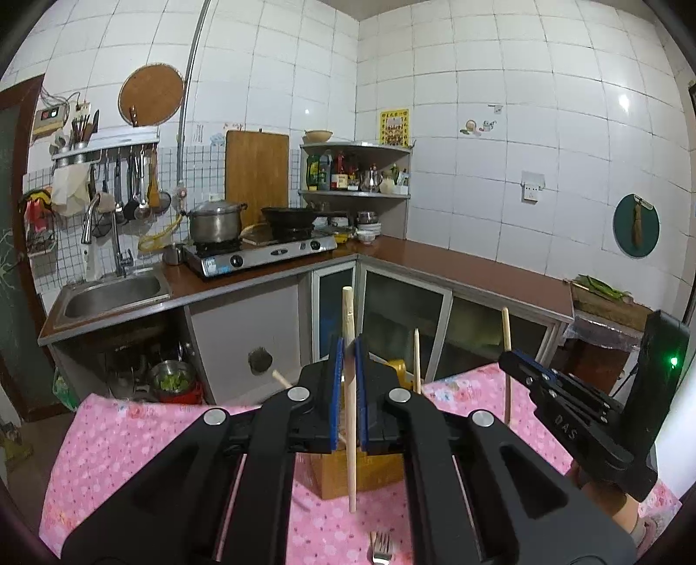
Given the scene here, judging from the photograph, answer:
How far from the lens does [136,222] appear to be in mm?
992

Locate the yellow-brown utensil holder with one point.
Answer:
(361, 476)

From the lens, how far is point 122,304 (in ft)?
2.284

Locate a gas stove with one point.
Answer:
[261, 254]

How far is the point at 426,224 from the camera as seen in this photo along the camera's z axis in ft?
5.706

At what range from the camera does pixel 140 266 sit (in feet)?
3.465

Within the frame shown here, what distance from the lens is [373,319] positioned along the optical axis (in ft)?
4.926

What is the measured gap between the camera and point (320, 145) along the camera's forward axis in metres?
1.553

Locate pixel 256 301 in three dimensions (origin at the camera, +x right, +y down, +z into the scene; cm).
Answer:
(-39.5, 10.5, 111.7)

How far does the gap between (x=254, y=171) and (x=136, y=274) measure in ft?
2.888

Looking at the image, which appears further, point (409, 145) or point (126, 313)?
point (409, 145)

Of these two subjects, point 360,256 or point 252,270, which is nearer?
point 252,270

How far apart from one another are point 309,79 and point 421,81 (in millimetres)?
783

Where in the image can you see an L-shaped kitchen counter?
[457,265]

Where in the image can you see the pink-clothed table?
(131, 434)

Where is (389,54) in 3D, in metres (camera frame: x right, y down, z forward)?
(0.323, -1.715, 1.524)

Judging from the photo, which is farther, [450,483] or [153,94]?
[153,94]

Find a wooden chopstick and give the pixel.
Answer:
[347, 304]

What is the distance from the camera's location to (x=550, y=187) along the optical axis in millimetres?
1117

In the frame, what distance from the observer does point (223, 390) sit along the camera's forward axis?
3.493ft

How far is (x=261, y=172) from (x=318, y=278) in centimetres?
76.0

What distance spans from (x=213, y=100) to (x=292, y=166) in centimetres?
69.7

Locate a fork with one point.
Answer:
(381, 549)
